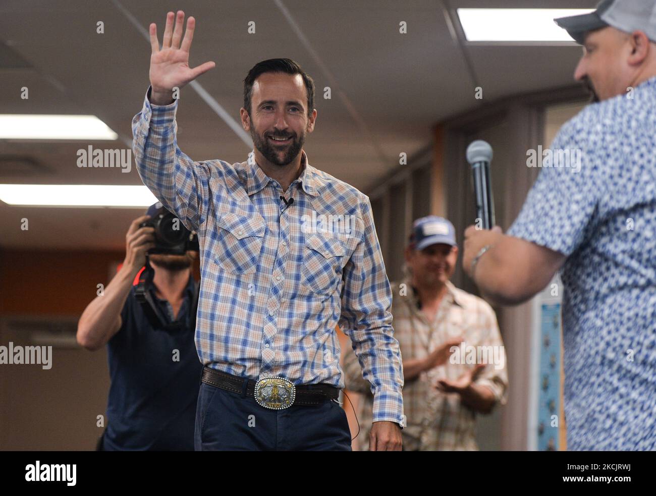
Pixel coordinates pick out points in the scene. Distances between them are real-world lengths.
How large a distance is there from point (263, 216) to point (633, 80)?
0.77 metres

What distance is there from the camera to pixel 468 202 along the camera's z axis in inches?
129

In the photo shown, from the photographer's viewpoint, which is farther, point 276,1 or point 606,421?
point 276,1

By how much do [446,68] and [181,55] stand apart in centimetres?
170

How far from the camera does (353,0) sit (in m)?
2.51

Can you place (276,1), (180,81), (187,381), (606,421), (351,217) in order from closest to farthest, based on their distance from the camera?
(606,421), (180,81), (351,217), (187,381), (276,1)

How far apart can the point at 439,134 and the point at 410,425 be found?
1.40 m

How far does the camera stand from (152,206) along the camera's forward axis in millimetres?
2014

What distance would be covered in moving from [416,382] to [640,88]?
1.55 meters

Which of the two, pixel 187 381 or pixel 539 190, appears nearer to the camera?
pixel 539 190

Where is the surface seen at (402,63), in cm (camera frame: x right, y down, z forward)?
(28, -70, 283)

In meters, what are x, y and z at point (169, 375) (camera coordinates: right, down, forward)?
(-0.40, 0.33, 1.91)

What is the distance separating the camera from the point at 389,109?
120 inches

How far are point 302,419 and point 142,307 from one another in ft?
2.26

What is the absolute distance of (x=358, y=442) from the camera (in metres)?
2.62

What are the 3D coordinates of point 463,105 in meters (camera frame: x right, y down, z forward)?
(0.57, -0.60, 3.16)

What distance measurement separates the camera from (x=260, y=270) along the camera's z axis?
1.50m

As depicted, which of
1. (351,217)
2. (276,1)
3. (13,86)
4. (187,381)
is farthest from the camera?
(13,86)

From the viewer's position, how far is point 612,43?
1.06m

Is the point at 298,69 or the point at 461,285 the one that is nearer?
the point at 298,69

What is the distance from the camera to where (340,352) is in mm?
1543

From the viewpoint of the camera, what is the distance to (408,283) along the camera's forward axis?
2551 mm

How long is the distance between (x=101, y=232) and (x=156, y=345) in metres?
1.47
